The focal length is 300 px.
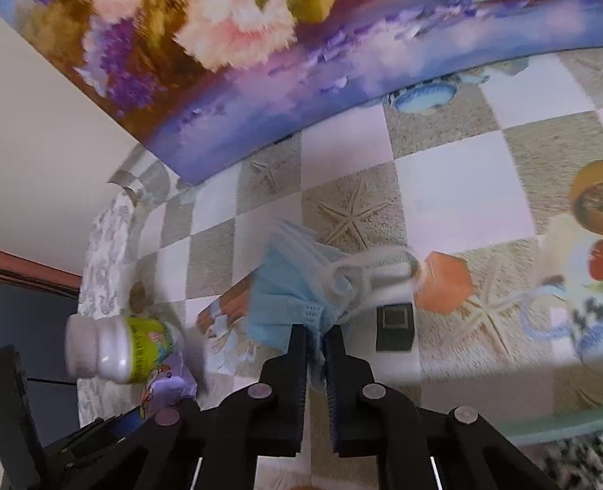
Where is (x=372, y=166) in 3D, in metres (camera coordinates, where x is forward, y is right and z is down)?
(0.171, 0.043, -0.047)

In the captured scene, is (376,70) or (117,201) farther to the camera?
(117,201)

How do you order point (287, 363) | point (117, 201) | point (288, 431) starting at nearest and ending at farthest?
point (288, 431)
point (287, 363)
point (117, 201)

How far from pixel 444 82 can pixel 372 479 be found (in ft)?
0.783

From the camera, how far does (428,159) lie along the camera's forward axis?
0.150 meters

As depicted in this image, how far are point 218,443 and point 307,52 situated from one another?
0.651 feet

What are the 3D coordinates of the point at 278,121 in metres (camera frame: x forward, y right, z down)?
(0.211, -0.018, -0.093)

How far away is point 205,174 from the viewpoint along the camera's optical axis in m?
0.272

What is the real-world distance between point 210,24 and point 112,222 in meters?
0.436

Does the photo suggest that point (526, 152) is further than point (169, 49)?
No

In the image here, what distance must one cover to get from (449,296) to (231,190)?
19.3cm

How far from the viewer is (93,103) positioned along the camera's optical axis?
0.301 m

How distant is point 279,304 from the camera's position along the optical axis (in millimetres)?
142

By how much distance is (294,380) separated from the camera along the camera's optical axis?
0.086 metres

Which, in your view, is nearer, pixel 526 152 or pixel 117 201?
pixel 526 152

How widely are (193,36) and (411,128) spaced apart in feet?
0.508

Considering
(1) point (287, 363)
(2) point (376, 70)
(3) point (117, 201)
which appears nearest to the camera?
(1) point (287, 363)

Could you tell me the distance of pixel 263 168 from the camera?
0.761 ft

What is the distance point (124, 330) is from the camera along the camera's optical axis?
19.7 cm

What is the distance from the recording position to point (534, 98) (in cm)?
11.5

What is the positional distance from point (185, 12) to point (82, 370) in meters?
0.256

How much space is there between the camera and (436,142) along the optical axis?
0.489 feet

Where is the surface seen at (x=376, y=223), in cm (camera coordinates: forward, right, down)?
(16.0, 4.1, -1.2)
